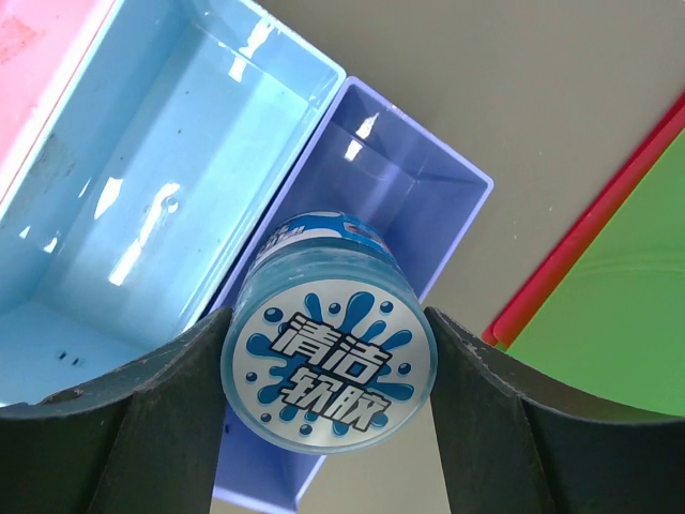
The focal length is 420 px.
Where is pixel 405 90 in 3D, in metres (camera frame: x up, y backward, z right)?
(0.093, -0.230, 0.034)

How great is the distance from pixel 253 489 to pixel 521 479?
5.53 inches

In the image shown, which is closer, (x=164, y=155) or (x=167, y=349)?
(x=167, y=349)

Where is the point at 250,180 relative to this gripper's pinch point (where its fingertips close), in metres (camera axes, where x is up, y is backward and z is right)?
(0.062, -0.069, -0.044)

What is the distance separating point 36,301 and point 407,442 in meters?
0.227

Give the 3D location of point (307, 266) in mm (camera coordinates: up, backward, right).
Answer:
(-1, -111, -9)

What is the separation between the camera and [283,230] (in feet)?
0.506

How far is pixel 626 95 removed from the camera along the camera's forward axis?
0.258 metres

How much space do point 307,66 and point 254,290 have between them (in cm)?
9.6

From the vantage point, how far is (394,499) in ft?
0.906

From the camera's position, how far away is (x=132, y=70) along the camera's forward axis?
0.563 feet

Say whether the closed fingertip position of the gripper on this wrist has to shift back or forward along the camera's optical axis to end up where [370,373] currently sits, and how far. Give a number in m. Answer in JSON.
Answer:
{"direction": "back", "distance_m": 0.033}

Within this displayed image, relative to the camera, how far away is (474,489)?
9.4cm

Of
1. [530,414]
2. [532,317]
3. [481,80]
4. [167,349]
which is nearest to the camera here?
[530,414]

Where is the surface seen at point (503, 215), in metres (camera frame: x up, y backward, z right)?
(0.027, -0.255, 0.098)

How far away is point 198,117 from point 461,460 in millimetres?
188

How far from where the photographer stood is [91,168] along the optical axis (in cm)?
19.0

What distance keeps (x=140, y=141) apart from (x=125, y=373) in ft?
0.495

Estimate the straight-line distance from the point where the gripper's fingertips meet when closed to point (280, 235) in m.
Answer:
0.034

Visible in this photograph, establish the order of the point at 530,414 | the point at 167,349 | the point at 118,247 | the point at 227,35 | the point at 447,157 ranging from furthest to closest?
the point at 118,247 → the point at 227,35 → the point at 447,157 → the point at 167,349 → the point at 530,414

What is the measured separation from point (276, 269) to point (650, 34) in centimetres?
28.4

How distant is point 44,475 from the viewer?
2.08 inches

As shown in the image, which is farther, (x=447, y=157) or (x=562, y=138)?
(x=562, y=138)

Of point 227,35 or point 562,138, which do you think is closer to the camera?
point 227,35

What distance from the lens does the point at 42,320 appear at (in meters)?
0.203

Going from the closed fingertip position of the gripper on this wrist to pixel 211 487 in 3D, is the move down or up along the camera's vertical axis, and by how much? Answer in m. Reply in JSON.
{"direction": "down", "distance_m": 0.042}

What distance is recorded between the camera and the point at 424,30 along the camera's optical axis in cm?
22.6
